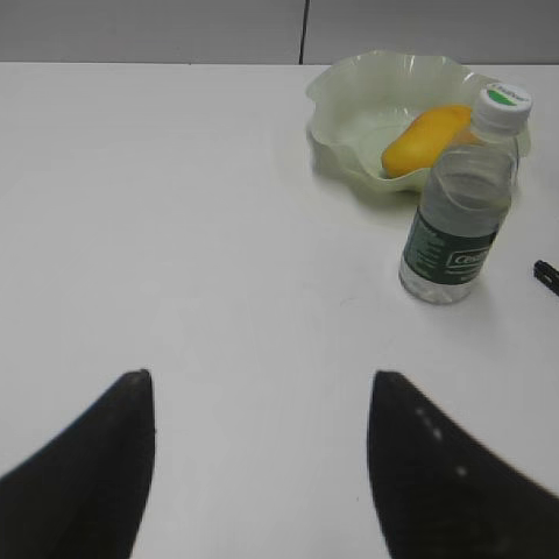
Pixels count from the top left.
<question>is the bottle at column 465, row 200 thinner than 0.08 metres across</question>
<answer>yes</answer>
